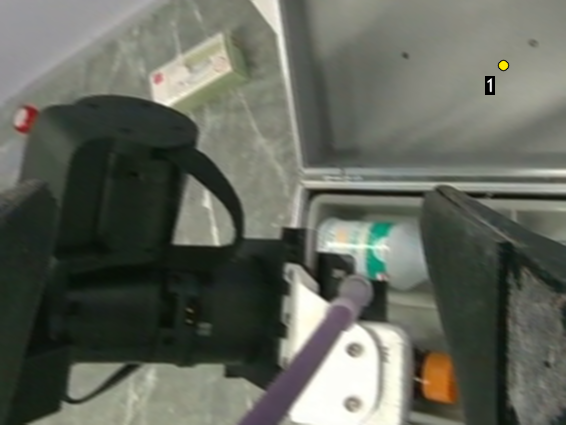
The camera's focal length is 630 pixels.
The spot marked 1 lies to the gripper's right.
